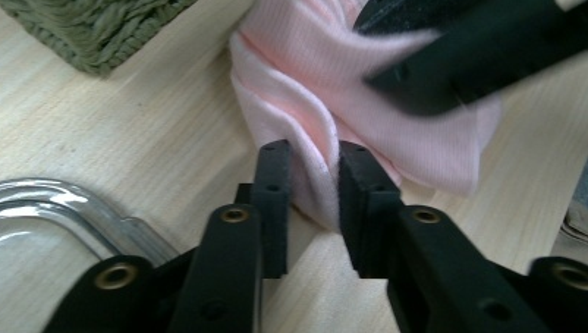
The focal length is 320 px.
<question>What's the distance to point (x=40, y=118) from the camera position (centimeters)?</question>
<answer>10.1 cm</answer>
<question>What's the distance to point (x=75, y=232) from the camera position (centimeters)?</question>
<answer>9.5 cm</answer>
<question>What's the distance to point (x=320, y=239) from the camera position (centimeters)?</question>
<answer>11.2 cm</answer>
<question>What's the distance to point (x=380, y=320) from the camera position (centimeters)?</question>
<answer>10.9 cm</answer>
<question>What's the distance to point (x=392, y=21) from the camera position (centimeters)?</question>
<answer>7.6 cm</answer>
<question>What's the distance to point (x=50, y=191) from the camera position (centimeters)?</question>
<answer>9.6 cm</answer>
